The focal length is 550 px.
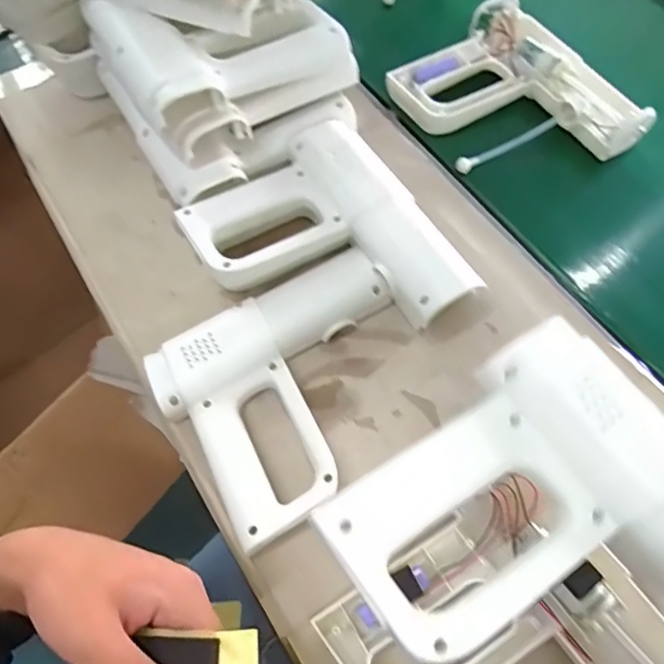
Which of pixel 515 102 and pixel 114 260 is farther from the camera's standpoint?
pixel 515 102

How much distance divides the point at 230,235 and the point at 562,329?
0.965 ft

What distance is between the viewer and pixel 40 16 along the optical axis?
0.52 meters

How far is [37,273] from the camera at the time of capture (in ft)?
3.88

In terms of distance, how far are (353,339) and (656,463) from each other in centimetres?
25.1

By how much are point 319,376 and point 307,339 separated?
3.3 cm

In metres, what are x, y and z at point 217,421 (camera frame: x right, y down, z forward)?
(-0.089, 0.069, 0.425)

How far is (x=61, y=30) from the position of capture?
1.780ft

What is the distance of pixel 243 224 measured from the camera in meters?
0.48

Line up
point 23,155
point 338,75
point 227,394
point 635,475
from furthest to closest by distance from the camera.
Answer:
point 23,155 → point 338,75 → point 227,394 → point 635,475

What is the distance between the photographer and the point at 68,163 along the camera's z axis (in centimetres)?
55.2

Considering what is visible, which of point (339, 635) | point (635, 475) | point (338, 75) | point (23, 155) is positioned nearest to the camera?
point (635, 475)

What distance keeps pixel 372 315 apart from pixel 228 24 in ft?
0.87

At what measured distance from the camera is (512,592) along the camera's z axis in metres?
0.25

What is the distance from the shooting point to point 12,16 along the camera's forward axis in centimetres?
52.5

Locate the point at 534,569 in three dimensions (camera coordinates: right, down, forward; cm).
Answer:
(9.4, 11.0, 25.4)

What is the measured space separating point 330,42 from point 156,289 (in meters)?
0.26

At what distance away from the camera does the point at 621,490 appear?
0.866 feet

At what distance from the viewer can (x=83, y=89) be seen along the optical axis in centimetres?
58.2

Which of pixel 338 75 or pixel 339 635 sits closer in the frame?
pixel 339 635

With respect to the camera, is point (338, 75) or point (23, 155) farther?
point (23, 155)

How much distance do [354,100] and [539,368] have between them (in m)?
0.40

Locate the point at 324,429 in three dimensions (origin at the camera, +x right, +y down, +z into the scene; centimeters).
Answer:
(-0.6, 7.7, 43.4)
